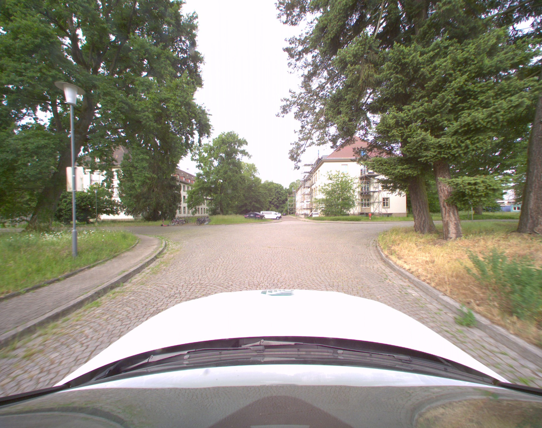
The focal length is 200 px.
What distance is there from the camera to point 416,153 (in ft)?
22.9

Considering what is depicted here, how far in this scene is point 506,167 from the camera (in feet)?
35.8

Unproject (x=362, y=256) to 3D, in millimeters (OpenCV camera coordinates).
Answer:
(3012, 1481, 6978)

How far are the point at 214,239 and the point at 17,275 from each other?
827 centimetres

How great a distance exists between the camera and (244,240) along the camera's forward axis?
11380 millimetres

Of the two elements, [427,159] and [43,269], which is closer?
[43,269]

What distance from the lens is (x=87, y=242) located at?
7.47 m

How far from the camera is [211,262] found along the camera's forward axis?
6446mm

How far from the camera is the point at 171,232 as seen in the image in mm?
18868

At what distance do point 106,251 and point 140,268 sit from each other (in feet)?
9.01

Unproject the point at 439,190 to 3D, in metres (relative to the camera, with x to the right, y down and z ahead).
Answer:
(6.01, -0.81, 7.43)

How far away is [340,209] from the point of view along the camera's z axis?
34564 millimetres

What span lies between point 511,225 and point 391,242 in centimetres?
459

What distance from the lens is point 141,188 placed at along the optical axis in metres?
14.6

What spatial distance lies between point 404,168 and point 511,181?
2742mm

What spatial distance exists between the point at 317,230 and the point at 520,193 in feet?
37.4

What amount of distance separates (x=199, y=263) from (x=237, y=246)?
2.91 metres

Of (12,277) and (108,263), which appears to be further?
(108,263)

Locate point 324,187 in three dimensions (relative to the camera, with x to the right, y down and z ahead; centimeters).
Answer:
(1029, -517, 4232)

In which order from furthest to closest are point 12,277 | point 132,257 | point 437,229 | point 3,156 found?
point 3,156
point 437,229
point 132,257
point 12,277

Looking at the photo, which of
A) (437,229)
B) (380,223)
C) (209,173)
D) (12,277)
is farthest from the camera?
(209,173)

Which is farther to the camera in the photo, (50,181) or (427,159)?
(50,181)

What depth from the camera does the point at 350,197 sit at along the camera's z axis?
3421 centimetres
